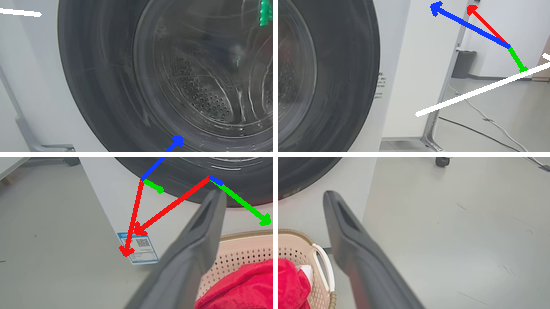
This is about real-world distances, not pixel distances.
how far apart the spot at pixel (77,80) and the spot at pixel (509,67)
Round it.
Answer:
I get 378 centimeters.
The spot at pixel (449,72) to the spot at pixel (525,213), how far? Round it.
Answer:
Roughly 60 centimeters in a straight line.
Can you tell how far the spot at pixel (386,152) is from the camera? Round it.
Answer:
Around 120 centimeters.
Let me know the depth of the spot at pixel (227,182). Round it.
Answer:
It's 46 centimeters away.
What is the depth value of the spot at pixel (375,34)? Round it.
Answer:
Close to 36 centimeters.
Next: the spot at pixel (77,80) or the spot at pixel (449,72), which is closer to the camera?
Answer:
The spot at pixel (77,80) is closer.
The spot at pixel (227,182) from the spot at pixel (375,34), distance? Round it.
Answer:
My estimate is 34 centimeters.
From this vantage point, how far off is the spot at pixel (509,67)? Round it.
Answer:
Around 266 centimeters.
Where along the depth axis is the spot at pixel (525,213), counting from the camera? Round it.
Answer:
The depth is 77 centimeters.
